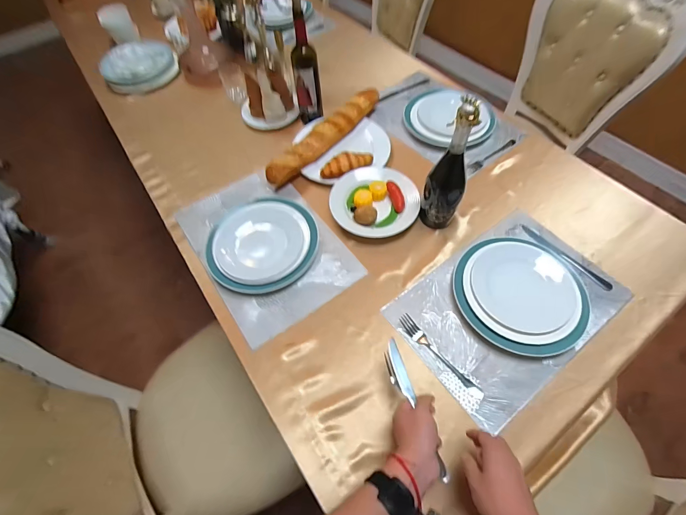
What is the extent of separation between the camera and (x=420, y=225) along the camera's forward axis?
82.8cm

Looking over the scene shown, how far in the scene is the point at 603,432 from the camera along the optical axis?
0.92 m

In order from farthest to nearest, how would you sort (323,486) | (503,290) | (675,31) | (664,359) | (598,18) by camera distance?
(664,359), (598,18), (675,31), (503,290), (323,486)

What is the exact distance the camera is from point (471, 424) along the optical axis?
0.59 meters

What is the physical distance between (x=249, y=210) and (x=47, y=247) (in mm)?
1627

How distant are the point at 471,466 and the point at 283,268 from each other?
51.9cm

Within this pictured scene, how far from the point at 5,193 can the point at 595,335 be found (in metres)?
2.64

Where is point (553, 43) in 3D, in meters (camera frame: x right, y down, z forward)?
(0.790, -0.801, 1.237)

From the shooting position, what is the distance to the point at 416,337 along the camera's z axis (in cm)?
66.7

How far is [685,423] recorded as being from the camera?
1.47 m

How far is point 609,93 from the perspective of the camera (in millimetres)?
1166

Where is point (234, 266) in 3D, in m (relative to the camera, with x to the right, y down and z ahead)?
(-0.249, 0.022, 0.759)

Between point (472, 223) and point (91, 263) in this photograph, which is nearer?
point (472, 223)

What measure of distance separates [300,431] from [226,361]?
493 millimetres

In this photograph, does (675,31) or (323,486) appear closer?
(323,486)

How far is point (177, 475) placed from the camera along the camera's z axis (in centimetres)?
87.3

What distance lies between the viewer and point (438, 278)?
0.75 meters

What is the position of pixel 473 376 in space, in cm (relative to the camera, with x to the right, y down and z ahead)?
(25.3, 23.1, 64.1)

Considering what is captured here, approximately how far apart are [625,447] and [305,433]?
883 mm

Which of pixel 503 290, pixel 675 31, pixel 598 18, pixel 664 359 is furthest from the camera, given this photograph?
pixel 664 359

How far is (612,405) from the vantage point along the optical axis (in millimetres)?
870

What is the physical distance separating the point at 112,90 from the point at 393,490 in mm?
1501
